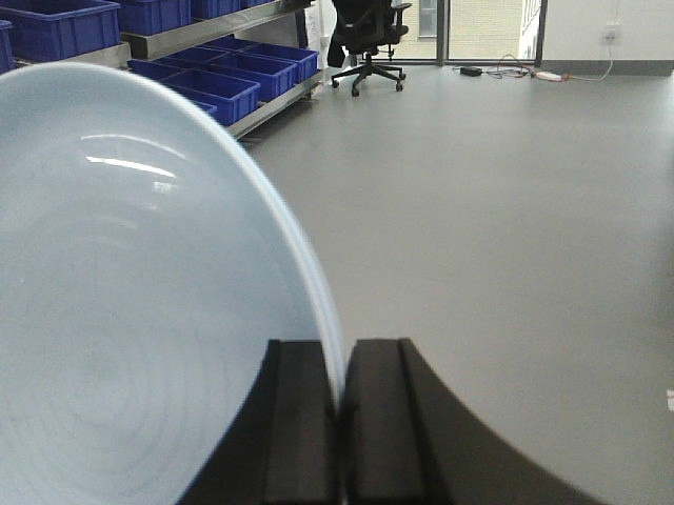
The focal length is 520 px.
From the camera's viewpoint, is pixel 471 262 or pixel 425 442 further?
pixel 471 262

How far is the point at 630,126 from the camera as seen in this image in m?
2.945

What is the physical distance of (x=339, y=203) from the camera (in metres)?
2.404

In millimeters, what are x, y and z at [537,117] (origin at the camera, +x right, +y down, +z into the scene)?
(1254, -725, 3230)

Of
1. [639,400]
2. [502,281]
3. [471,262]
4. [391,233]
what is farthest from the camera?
[391,233]

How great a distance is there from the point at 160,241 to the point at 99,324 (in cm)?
3.4

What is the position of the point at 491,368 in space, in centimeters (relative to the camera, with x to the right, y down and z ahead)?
(42.8, 36.6, 142.4)

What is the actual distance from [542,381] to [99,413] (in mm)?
1398

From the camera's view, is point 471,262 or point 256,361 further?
point 471,262

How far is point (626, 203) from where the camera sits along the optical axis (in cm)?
216.3

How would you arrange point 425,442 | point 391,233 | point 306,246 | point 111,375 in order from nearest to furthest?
point 425,442, point 306,246, point 111,375, point 391,233

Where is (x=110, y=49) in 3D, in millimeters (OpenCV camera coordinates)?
(-852, -705, 2007)

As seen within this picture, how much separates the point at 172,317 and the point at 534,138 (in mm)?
3056

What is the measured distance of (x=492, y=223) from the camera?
83.28 inches

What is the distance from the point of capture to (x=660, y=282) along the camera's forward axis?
169.1 cm

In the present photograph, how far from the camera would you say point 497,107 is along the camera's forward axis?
11.476 feet

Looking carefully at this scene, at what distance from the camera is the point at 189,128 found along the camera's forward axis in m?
0.140

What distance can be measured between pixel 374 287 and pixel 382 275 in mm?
78

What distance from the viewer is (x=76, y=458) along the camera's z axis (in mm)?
162

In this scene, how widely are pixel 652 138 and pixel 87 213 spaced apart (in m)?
3.188

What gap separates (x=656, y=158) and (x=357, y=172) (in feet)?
4.750

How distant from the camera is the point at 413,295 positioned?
1.741m

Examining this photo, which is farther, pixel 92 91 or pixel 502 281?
pixel 502 281
